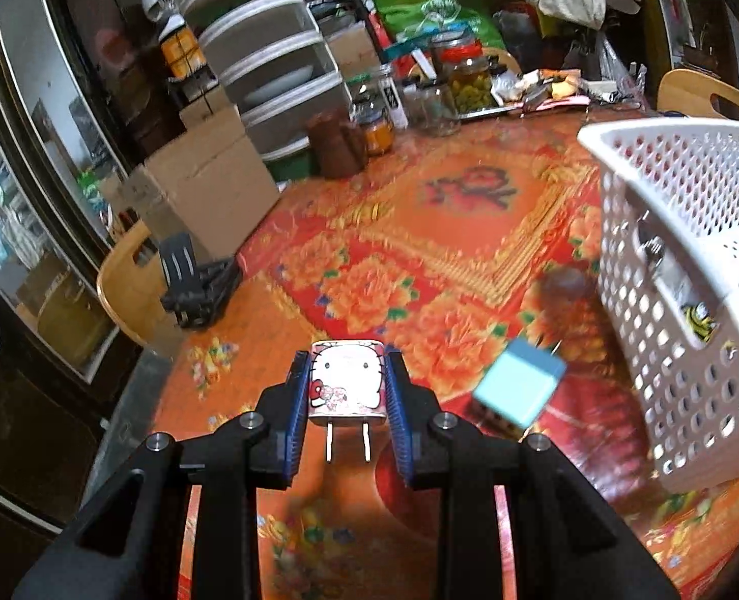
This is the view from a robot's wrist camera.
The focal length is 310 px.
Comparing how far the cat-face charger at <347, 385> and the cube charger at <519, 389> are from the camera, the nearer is the cat-face charger.
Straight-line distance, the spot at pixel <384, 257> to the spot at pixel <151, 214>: 35 centimeters.
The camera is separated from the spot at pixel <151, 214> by 37 centimeters.
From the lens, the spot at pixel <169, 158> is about 33 centimeters away.
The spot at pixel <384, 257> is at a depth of 33 centimeters.
